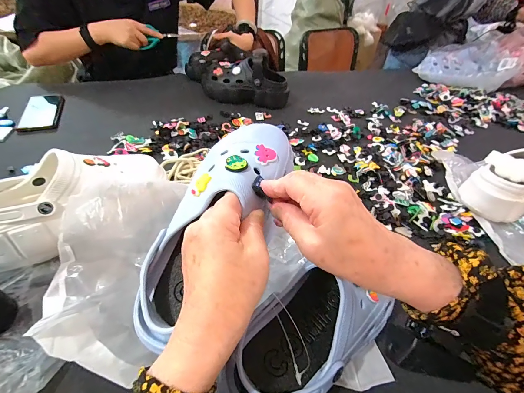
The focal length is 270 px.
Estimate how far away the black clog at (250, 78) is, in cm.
75.0
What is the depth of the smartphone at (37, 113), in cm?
64.0
